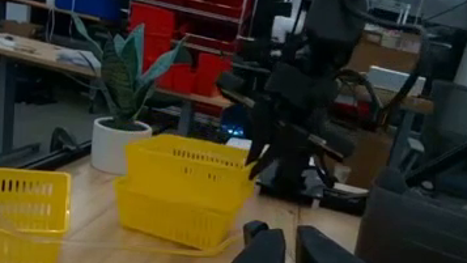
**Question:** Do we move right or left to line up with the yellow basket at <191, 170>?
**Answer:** left

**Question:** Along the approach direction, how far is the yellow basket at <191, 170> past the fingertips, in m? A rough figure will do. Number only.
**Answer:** 0.38

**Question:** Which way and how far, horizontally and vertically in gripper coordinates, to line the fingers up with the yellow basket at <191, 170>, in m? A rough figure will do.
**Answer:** 0.09 left; 0.11 down

